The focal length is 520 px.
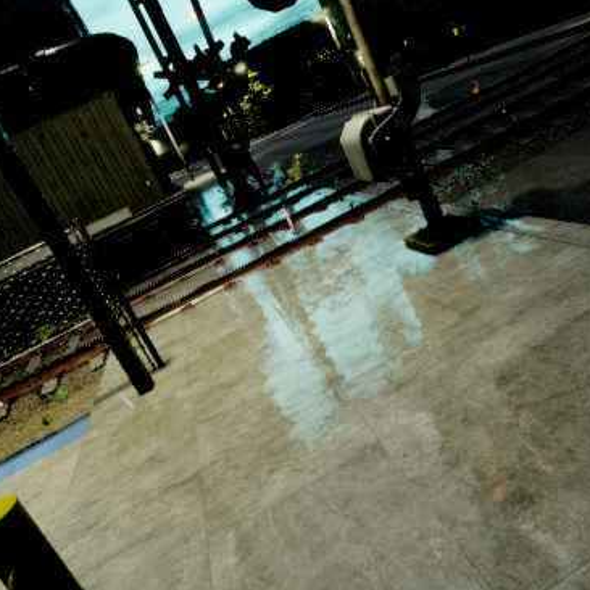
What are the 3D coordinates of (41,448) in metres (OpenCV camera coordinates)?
(-2.94, 1.75, 6.22)

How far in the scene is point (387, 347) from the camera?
4.52m

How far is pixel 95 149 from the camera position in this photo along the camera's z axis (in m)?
11.4

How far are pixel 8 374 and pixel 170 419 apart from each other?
253 inches

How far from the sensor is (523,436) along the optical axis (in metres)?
2.99

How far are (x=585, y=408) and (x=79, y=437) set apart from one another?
16.9 feet

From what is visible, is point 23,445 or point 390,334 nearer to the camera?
point 390,334

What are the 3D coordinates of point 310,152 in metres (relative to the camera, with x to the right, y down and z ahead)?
(0.77, -7.23, 25.29)

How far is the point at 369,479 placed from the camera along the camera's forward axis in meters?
3.24

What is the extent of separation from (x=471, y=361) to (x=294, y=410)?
145 centimetres

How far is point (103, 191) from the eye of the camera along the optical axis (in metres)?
11.6

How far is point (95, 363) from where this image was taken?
7.98 metres

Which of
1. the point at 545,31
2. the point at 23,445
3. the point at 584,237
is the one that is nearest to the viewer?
the point at 584,237

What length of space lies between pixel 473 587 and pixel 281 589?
1.00 m

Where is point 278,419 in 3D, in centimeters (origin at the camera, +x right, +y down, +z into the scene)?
(-14, 98, 429)

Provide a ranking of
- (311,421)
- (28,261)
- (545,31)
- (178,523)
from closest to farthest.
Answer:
(178,523)
(311,421)
(28,261)
(545,31)

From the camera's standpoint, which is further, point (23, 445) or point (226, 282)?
point (226, 282)

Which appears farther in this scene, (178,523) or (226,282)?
(226,282)

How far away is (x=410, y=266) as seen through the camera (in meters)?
5.87

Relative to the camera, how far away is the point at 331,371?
458 cm

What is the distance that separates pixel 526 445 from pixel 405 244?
12.5 feet

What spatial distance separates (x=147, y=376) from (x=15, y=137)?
25.9 ft

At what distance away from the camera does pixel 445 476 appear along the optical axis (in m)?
3.00
